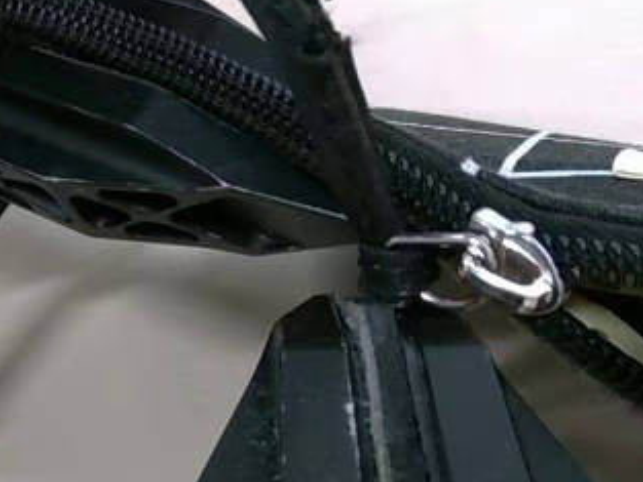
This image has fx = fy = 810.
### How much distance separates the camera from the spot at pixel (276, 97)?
About 3.8 inches

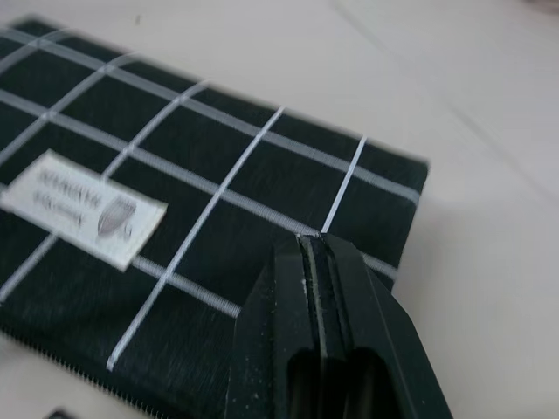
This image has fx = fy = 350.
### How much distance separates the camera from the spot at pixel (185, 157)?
About 5.3 inches

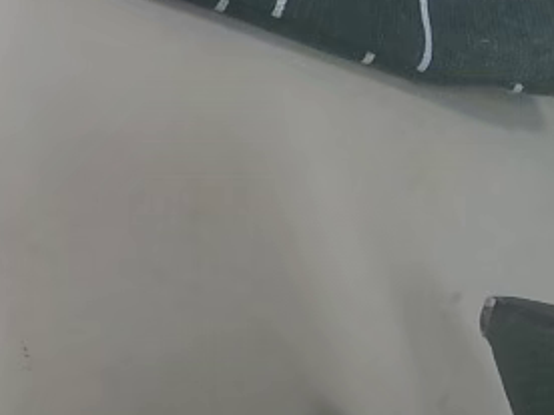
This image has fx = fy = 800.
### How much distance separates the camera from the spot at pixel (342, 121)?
About 6.4 inches

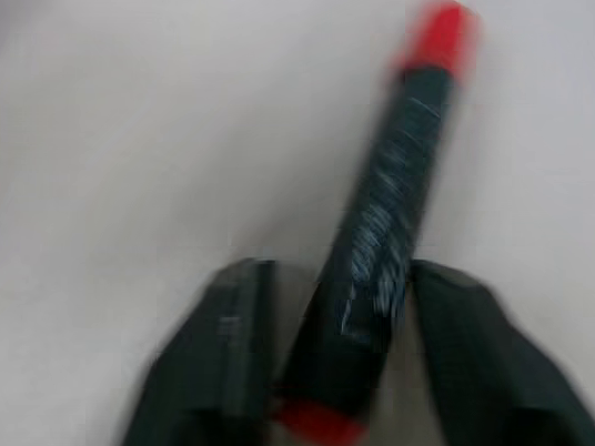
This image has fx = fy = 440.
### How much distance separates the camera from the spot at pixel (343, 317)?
About 3.2 inches

